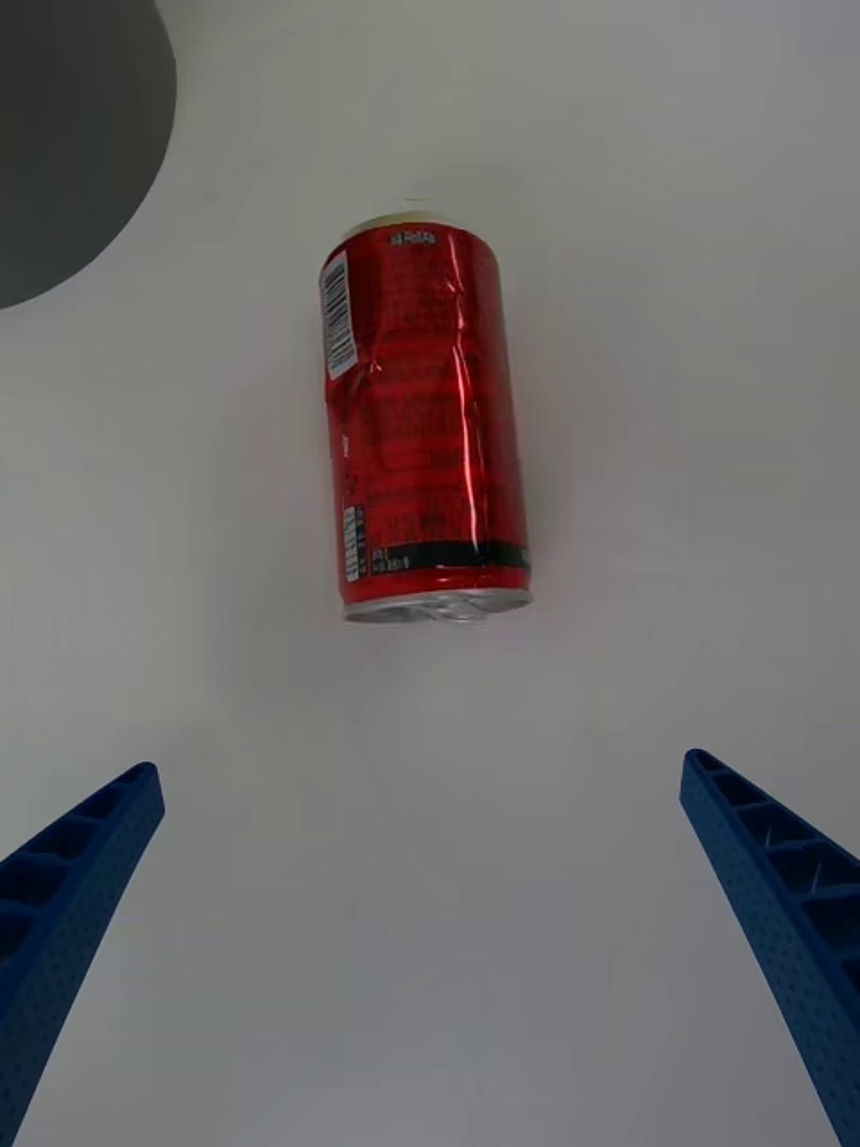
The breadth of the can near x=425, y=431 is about 5 cm.
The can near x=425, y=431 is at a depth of 18 cm.
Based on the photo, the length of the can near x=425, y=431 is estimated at 11 cm.
